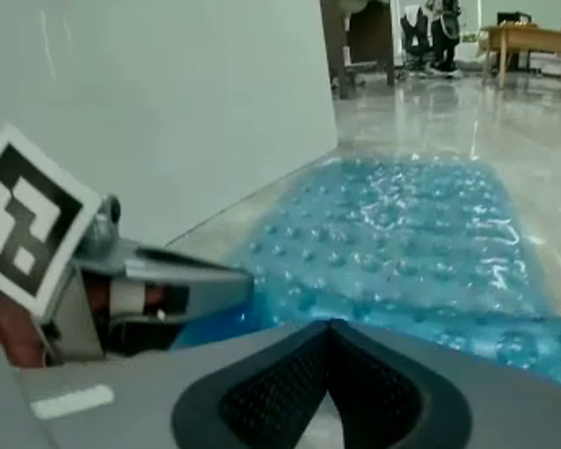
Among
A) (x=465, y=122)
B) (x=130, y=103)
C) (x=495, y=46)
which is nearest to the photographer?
(x=130, y=103)

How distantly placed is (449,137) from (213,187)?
627 millimetres

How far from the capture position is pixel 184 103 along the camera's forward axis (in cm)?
37.4

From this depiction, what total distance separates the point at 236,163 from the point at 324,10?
1.384 metres

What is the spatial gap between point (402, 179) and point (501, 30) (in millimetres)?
1789

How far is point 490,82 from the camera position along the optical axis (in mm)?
1444

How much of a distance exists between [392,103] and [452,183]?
92.1cm

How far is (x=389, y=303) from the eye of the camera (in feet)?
0.763

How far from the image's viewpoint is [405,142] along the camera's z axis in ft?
1.923

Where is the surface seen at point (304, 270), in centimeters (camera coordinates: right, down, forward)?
(3.0, 5.9, 30.7)

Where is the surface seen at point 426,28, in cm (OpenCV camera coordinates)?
(238.8, -340.2, 297.5)

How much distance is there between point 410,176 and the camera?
1.412 feet

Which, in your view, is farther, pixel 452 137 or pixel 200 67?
pixel 452 137

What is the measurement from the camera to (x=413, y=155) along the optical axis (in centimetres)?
50.6

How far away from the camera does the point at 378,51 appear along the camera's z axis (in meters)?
1.627

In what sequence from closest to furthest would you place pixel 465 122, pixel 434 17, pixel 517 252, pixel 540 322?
pixel 540 322 < pixel 517 252 < pixel 465 122 < pixel 434 17

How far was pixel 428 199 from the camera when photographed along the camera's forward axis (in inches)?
14.04

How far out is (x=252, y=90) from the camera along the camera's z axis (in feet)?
1.455

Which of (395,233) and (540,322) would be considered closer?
(540,322)

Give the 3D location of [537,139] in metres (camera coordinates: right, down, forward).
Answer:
(0.711, -0.234, 0.432)

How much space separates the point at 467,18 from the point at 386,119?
16.449 feet

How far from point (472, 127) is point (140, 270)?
884mm

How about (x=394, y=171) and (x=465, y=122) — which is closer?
(x=394, y=171)
